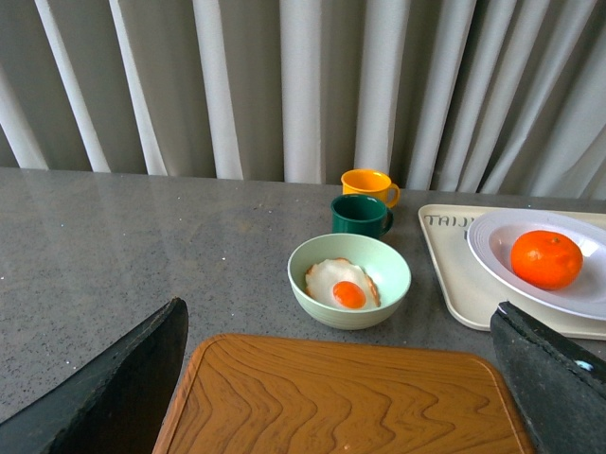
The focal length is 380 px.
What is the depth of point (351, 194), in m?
0.51
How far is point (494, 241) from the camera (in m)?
0.51
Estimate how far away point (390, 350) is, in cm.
36.1
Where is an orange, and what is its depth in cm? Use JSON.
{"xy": [545, 257], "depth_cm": 42.1}
